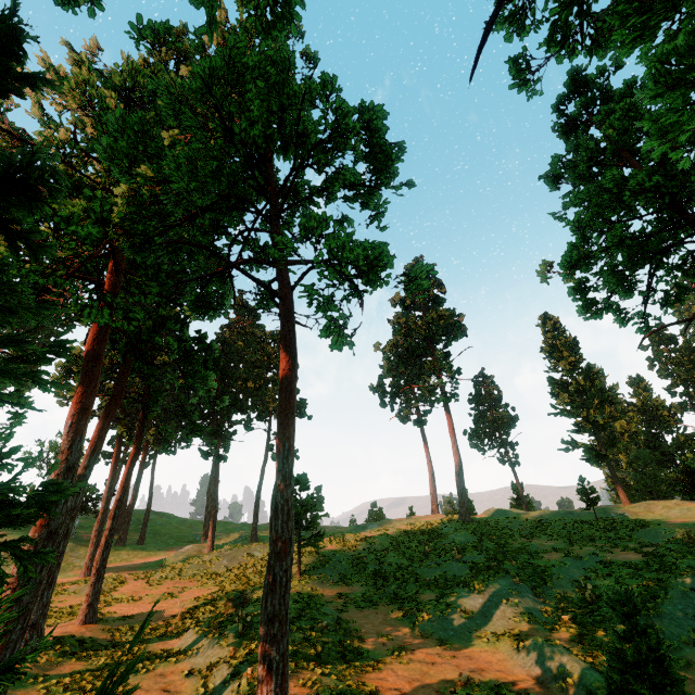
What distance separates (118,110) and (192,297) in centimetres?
528

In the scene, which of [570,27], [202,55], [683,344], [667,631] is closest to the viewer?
[570,27]

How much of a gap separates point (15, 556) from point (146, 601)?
958 inches

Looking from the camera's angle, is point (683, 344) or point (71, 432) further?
point (683, 344)

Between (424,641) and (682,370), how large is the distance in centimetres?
5966

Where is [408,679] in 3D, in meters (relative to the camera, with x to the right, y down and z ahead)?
(2.02, 10.90, 11.42)

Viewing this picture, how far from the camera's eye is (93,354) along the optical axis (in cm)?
1177

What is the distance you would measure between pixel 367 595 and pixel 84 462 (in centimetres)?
1647

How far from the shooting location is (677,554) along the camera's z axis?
17.6 meters

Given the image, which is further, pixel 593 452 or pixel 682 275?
pixel 593 452

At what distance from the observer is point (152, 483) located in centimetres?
4366

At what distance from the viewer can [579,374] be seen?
44.6m

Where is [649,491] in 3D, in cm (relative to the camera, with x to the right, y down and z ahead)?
(4199, 1998, 4825)

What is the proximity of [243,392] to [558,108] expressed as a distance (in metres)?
40.2

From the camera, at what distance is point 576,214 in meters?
13.2

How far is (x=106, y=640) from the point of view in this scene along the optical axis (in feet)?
51.2

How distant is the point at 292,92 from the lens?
366 inches

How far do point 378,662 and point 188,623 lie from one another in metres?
10.2

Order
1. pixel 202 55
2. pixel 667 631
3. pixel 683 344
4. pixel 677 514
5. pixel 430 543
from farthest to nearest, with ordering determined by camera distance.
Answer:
pixel 683 344 → pixel 677 514 → pixel 430 543 → pixel 667 631 → pixel 202 55

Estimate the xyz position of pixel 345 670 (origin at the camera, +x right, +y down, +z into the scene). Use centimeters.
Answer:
(-5, 1078, 1159)

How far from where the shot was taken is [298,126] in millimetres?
10570

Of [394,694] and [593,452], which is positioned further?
[593,452]

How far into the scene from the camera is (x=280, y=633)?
7.07 m
